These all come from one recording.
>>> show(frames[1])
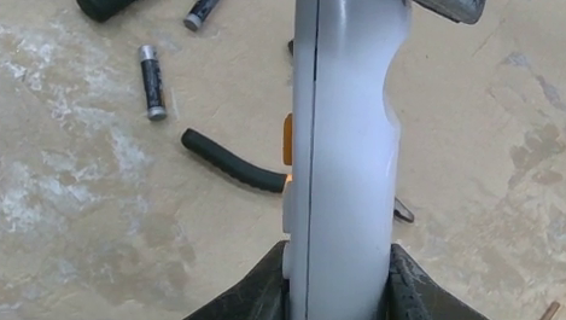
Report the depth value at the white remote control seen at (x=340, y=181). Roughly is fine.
About 10 cm from the camera.
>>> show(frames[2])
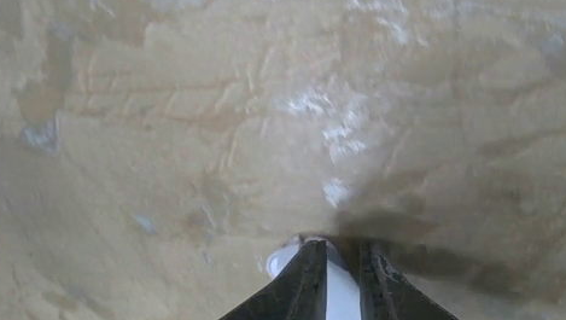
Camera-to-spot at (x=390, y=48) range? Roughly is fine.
The camera is 12 cm from the spot at (x=390, y=48).
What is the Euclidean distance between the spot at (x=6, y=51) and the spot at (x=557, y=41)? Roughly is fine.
Looks like 17 cm.
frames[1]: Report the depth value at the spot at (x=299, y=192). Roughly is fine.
I'd say 10 cm.
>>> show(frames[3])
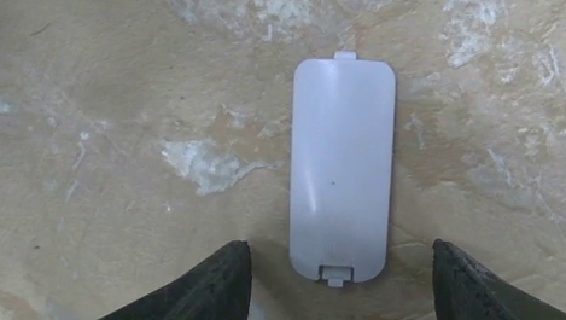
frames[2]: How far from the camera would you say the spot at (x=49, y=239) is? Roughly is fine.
22 cm or so.
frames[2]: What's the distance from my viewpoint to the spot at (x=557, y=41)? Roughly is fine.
11 cm from the camera.
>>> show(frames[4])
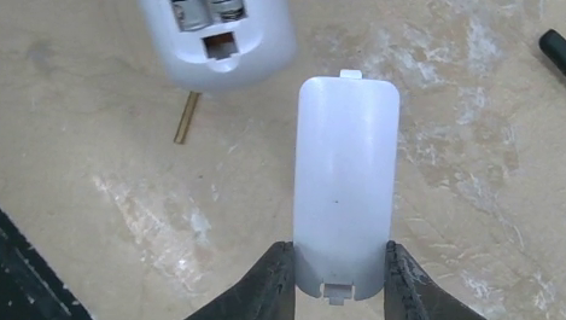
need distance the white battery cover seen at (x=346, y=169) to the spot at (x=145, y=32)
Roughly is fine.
It comes to 20 cm.
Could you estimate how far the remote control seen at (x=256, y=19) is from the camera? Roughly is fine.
Approximately 16 cm.
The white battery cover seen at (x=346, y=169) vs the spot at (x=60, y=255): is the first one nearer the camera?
yes
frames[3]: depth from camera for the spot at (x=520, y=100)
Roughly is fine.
Estimated at 14 cm.
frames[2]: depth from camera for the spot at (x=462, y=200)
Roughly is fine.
Around 13 cm.
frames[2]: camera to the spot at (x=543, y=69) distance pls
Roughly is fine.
About 11 cm.
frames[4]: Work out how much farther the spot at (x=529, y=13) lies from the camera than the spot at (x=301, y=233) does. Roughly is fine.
Estimated 11 cm.
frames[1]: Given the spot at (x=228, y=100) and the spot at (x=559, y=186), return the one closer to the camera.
It looks like the spot at (x=228, y=100) is nearer.
